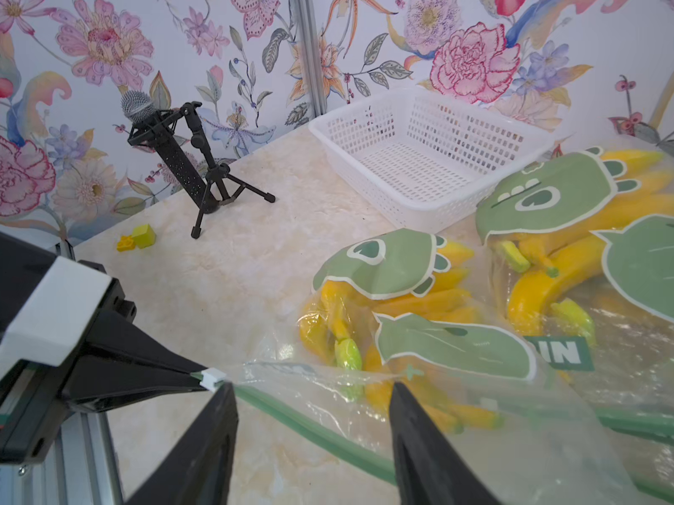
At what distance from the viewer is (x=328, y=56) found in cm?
75.3

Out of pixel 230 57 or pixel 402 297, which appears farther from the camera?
pixel 230 57

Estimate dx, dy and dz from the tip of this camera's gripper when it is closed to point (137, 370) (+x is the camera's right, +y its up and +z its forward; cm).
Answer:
(-11.6, -2.1, 7.0)

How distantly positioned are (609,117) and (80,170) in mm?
958

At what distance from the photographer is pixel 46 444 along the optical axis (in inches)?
5.57

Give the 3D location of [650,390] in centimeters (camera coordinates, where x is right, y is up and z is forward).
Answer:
(24.0, -9.9, 24.0)

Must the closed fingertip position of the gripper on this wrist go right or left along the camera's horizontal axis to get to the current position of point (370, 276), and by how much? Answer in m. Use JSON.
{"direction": "right", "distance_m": 0.041}

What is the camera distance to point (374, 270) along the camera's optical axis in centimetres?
31.0

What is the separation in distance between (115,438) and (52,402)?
10.06 inches

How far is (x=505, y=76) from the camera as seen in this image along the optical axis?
50.2cm

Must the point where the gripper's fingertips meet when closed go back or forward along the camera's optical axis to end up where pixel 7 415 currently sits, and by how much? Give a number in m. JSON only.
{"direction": "forward", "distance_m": 0.034}

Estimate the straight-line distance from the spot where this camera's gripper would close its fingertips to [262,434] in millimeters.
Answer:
271

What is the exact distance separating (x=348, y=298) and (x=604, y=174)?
30.4 centimetres

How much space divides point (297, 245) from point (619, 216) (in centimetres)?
40.2

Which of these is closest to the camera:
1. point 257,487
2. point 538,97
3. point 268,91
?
point 257,487

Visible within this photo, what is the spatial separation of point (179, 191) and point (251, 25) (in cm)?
41.2

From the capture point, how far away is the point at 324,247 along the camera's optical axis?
0.491 meters

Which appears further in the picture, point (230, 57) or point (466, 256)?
point (230, 57)

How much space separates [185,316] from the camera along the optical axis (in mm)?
427

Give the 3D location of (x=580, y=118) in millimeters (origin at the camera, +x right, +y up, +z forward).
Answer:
(380, 197, 467)

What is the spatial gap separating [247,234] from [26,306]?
44.8 centimetres

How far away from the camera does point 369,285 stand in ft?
0.998

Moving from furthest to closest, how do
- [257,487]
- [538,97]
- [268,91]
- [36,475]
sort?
[268,91] > [538,97] > [36,475] > [257,487]

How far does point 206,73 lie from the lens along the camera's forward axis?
629 millimetres

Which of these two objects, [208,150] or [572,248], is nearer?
[572,248]

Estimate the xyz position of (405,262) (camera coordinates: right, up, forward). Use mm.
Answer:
(72, -9, 308)

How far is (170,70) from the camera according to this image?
0.580 meters
